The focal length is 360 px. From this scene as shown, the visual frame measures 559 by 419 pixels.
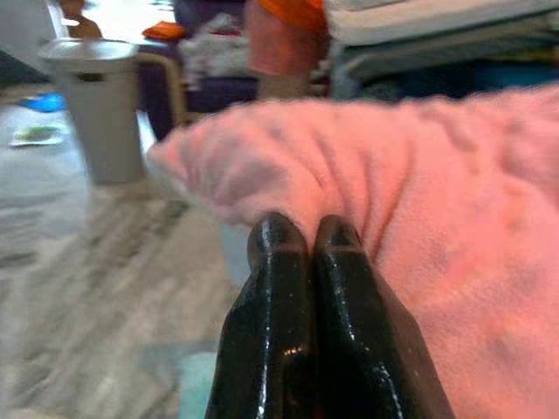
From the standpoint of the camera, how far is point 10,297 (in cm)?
104.0

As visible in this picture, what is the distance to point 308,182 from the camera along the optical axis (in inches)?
4.11

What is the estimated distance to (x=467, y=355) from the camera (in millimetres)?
81

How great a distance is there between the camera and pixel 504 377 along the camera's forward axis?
0.255 feet

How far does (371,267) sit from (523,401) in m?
0.04

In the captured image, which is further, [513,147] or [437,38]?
[437,38]

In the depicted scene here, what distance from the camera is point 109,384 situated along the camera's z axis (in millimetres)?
869

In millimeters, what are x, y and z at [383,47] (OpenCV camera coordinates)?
(253, -408, 892)

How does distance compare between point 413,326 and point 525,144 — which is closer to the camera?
point 413,326

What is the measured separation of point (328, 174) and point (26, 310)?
3.964ft

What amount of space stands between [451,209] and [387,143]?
0.03m

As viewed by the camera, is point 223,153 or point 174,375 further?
point 174,375

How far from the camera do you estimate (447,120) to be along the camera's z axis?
0.14 metres

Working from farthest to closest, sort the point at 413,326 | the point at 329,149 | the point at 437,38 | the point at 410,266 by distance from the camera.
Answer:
the point at 437,38 > the point at 329,149 > the point at 410,266 > the point at 413,326

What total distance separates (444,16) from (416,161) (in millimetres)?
890

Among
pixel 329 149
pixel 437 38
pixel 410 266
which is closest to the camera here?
pixel 410 266

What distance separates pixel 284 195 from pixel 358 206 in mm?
23

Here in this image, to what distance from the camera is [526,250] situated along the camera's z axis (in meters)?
0.10

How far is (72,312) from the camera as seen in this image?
3.320 ft

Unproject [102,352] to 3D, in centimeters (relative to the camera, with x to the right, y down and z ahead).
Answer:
(-47.9, 38.0, 92.8)

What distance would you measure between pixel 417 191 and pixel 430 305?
0.04 m

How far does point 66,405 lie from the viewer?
83.1 cm

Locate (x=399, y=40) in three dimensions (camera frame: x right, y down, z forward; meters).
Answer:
(0.288, -0.419, 0.879)
